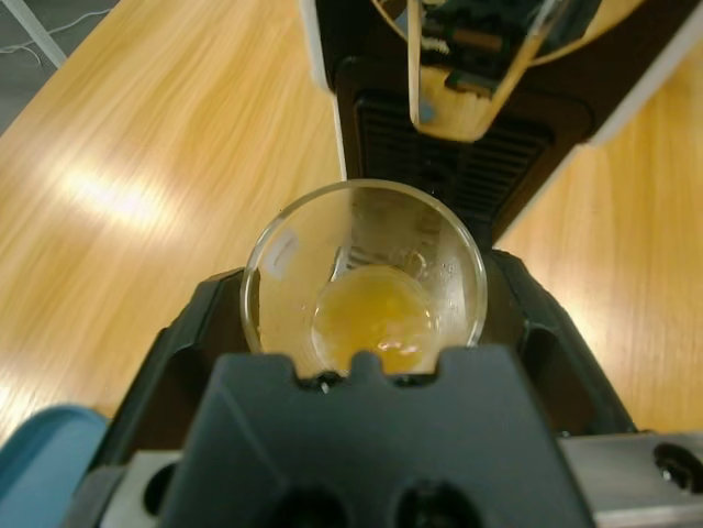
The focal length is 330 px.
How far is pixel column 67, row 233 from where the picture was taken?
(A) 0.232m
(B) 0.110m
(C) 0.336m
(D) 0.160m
(A) 0.232m
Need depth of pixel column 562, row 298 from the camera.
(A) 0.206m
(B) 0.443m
(A) 0.206m
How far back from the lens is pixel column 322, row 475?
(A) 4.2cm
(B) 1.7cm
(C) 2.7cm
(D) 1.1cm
(A) 4.2cm
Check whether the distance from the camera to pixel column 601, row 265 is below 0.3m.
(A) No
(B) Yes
(B) Yes
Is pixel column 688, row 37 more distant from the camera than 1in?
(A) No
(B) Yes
(B) Yes
